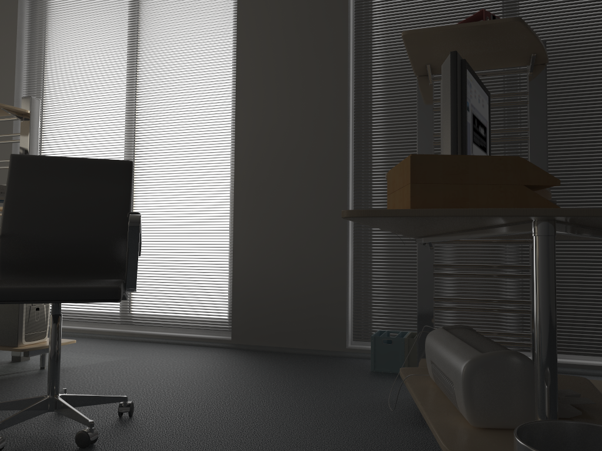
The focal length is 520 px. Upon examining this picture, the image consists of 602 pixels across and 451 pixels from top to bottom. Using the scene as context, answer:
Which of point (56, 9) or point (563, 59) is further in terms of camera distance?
point (56, 9)

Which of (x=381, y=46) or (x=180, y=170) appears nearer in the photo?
(x=381, y=46)

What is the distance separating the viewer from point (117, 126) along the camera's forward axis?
416cm

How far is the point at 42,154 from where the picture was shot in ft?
13.9

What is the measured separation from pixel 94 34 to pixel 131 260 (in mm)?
2999

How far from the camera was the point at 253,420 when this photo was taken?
2.01 m

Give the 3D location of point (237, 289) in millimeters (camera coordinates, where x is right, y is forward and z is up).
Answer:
(-430, 3544, -434)

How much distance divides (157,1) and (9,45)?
4.51 ft

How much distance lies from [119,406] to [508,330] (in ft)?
7.17

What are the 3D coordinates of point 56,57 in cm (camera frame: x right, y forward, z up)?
(-200, 427, 137)

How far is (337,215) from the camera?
3350mm

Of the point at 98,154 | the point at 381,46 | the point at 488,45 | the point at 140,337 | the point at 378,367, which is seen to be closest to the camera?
the point at 488,45

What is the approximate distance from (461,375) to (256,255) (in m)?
2.49

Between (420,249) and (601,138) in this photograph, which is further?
(601,138)

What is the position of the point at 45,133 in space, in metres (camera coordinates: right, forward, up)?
(-2.07, 4.23, 0.75)

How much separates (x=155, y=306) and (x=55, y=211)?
1838mm

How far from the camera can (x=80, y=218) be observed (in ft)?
6.97

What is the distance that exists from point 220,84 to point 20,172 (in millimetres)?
2009

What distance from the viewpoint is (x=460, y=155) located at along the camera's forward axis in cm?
106

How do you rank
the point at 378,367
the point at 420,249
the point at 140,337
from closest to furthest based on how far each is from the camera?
the point at 420,249 → the point at 378,367 → the point at 140,337

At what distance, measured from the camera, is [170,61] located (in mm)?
3886

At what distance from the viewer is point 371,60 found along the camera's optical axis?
3405 mm

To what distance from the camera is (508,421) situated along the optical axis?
1082 millimetres
